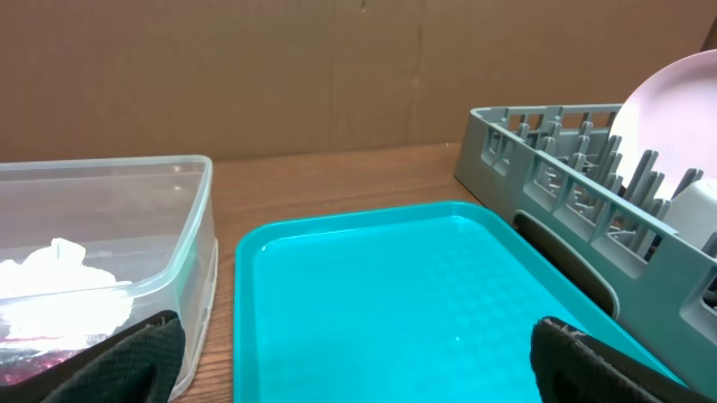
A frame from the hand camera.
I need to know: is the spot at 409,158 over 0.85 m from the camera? no
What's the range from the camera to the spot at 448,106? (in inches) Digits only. 25.7
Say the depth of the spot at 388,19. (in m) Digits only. 0.554
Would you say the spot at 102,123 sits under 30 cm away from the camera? no
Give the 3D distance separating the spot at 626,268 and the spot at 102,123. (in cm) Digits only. 66.1
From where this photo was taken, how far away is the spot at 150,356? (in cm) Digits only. 8.0
